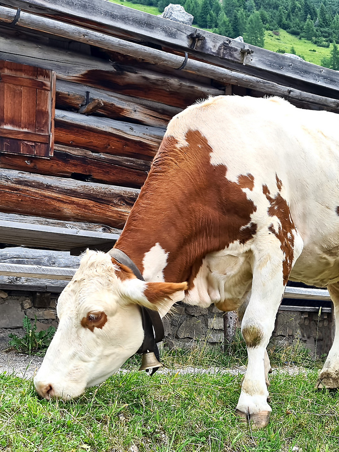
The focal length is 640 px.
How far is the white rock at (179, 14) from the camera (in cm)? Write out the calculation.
Edge pixels: (164, 9), (193, 18)
Real size ≈ 35.5 cm
Size in pixels = sqrt((193 - 164)^2 + (18 - 9)^2) = 30 px
Distance from the camera = focal length * real size / size in pixels = 640 * 35.5 / 30 = 757.3 cm
